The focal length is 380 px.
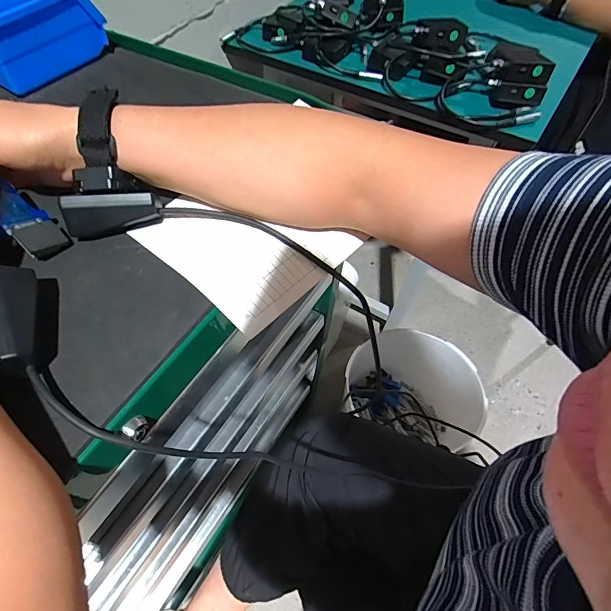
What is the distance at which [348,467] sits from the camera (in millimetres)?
415

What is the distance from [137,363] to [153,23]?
27.38 inches

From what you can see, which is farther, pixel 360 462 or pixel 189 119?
pixel 360 462

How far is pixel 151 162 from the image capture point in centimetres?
27.6

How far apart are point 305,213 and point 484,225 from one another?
0.395ft

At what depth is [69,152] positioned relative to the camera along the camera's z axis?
27.6cm

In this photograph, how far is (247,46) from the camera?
2.584ft

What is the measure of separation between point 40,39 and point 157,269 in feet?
1.129

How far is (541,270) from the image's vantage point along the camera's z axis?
0.224 metres

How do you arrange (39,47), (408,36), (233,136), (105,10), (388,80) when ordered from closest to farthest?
1. (233,136)
2. (39,47)
3. (105,10)
4. (388,80)
5. (408,36)

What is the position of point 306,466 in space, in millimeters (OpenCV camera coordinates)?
(0, 187, 421)

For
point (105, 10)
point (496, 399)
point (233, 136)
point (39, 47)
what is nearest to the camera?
point (233, 136)

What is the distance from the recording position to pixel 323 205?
289 mm

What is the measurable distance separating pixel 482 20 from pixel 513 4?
0.193 feet

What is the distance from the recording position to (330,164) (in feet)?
0.889

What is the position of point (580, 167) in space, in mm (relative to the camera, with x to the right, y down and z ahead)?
(143, -71, 223)

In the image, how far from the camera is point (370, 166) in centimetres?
27.3

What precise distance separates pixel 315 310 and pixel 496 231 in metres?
0.363

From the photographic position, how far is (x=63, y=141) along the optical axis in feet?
0.883

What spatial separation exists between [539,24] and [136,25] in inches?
30.41

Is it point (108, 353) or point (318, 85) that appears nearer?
point (108, 353)

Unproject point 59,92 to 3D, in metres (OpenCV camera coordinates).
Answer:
(-0.288, -0.245, 0.432)

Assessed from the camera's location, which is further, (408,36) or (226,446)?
(408,36)
